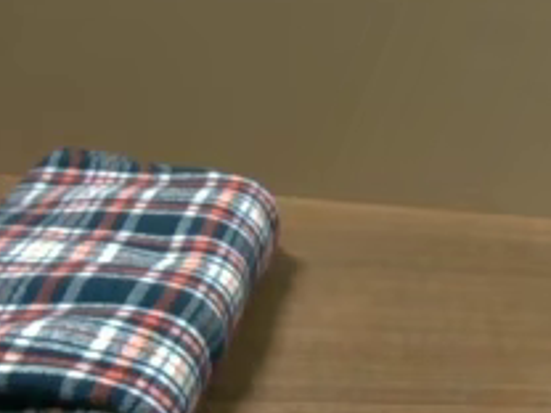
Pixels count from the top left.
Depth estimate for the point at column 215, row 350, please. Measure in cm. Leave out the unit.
40.1
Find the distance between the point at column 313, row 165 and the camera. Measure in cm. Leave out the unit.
62.8
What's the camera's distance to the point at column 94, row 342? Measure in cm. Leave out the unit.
36.4
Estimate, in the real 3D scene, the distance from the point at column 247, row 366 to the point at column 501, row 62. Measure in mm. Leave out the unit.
274
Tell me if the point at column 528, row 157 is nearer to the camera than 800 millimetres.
yep
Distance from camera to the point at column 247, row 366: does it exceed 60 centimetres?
nope
